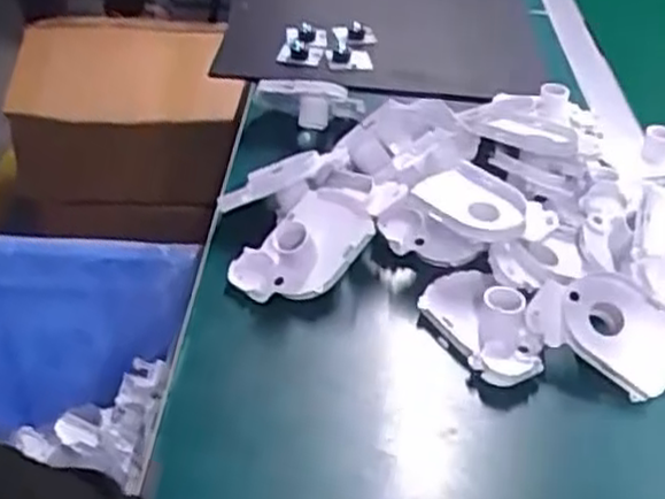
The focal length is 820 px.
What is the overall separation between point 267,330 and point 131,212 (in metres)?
0.988

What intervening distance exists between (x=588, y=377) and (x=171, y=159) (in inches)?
39.24

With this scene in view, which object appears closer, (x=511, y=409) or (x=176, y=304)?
(x=511, y=409)

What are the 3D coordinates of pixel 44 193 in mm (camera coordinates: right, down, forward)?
(-530, -102, 1516)

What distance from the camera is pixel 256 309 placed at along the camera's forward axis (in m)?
0.568

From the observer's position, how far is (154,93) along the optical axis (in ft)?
5.219

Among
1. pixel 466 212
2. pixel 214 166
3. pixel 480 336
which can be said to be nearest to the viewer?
pixel 480 336

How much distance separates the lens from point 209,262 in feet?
2.009

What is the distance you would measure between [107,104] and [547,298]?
128.5 centimetres

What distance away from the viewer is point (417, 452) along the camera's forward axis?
0.484 meters

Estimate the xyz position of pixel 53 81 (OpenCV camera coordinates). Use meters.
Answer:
(-0.556, -0.335, 1.642)

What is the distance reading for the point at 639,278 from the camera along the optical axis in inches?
21.58

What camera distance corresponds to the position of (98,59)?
5.355 feet

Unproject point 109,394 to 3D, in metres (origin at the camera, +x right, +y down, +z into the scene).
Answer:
(-0.235, 0.153, 0.868)

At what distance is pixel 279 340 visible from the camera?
1.789 ft

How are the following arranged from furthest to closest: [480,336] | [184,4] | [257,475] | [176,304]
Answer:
[184,4] → [176,304] → [480,336] → [257,475]

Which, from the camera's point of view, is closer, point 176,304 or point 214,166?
point 176,304

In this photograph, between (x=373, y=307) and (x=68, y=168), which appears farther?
(x=68, y=168)

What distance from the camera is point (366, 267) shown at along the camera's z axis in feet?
2.051

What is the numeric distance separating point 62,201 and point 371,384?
1.129 m

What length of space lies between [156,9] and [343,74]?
1.531 m

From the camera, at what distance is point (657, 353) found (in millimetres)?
529

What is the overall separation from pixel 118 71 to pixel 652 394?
1.344m
